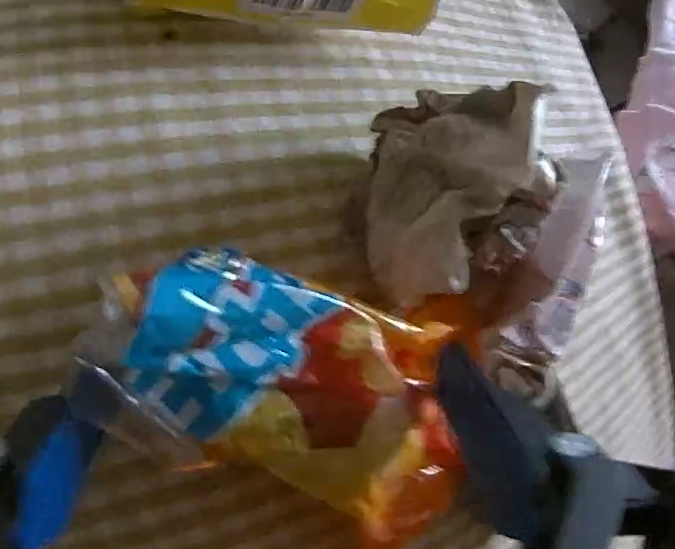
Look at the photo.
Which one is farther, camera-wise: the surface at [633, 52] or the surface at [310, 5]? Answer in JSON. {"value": "surface at [633, 52]"}
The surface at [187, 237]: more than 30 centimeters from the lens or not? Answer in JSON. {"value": false}
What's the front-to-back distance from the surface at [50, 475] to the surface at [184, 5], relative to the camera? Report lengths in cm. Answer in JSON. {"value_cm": 5}
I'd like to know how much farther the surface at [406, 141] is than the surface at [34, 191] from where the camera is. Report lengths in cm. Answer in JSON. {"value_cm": 3}
